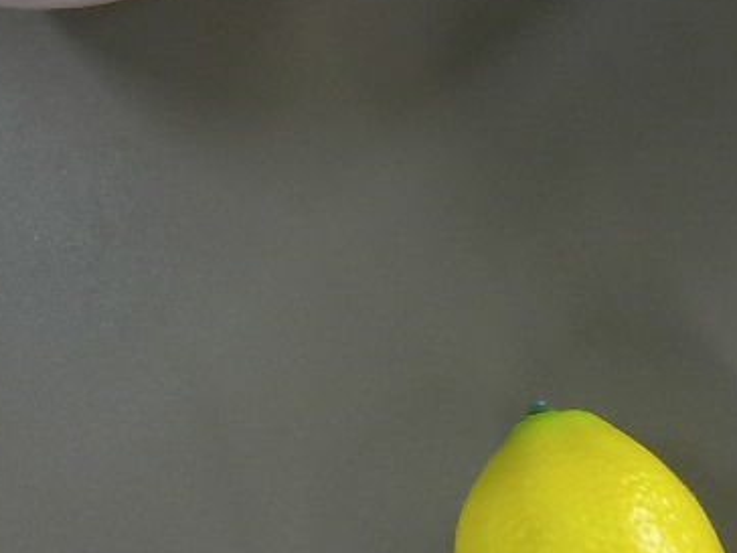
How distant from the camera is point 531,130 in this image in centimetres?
28.3

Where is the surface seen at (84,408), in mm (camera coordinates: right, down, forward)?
(-91, 42, 303)

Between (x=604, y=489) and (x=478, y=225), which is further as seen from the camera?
(x=478, y=225)

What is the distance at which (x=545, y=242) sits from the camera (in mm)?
276

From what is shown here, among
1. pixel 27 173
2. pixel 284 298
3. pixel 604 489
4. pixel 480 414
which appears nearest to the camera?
pixel 604 489

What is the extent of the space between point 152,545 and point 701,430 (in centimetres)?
16.6

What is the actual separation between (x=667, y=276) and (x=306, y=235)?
0.109 meters

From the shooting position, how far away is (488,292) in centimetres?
27.8

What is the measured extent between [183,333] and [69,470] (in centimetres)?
5.7

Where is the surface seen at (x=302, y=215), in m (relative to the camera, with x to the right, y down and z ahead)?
(-0.021, -0.019, 0.296)

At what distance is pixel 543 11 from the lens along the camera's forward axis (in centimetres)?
28.9

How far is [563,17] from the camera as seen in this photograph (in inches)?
11.30

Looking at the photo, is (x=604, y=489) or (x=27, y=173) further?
(x=27, y=173)

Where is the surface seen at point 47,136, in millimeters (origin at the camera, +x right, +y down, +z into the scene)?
(-109, -47, 324)

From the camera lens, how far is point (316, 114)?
0.301 m

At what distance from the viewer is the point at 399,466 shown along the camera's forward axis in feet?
0.901

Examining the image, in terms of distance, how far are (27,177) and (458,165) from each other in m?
0.147

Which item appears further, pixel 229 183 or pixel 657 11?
pixel 229 183

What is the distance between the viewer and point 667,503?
210 mm

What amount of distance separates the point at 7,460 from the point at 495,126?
189mm

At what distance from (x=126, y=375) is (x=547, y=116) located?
154mm

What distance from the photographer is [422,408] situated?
0.906 ft

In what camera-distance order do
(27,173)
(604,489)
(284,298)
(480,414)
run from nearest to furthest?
(604,489) → (480,414) → (284,298) → (27,173)
